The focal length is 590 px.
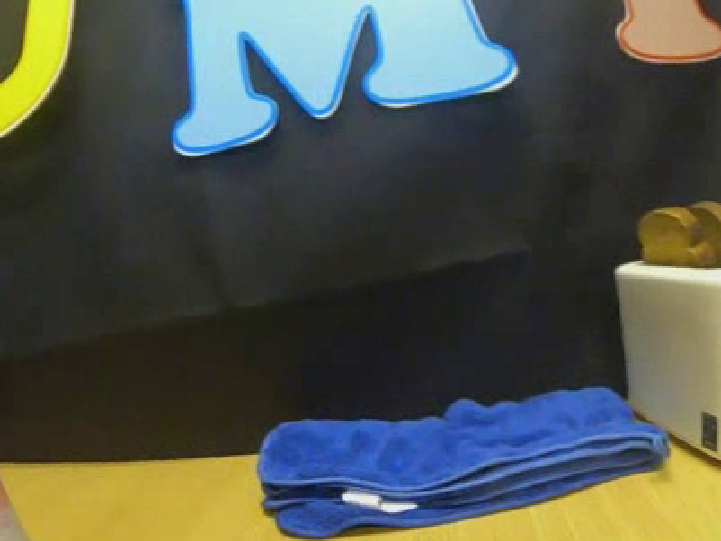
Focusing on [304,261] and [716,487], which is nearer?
[716,487]

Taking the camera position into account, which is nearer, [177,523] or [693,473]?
[693,473]

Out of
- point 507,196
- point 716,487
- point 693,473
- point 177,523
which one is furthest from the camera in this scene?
point 507,196

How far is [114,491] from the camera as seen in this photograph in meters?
0.538

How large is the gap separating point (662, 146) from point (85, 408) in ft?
2.506

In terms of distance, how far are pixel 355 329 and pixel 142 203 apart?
0.938ft

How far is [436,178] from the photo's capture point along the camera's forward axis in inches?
22.91

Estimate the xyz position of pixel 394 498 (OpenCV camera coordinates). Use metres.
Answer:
(0.024, 0.193, 0.398)

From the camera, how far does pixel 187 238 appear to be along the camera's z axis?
0.608 metres

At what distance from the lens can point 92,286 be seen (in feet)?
2.027

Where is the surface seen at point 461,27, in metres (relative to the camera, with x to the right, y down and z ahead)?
(0.106, -0.304, 0.574)

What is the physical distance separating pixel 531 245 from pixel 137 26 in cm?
55.2

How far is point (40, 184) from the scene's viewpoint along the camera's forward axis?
0.618m

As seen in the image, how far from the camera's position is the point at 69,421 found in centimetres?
63.7

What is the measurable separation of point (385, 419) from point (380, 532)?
228 mm

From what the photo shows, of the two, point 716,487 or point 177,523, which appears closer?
point 716,487

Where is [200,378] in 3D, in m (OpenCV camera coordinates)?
(-0.181, 0.135, 0.617)

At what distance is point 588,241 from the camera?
1.881 ft

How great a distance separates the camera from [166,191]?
1.996ft

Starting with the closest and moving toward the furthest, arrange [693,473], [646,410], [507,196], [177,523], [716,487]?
[716,487]
[693,473]
[177,523]
[646,410]
[507,196]

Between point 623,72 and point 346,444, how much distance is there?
0.540m

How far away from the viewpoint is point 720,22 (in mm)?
558

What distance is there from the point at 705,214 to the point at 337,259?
0.360m
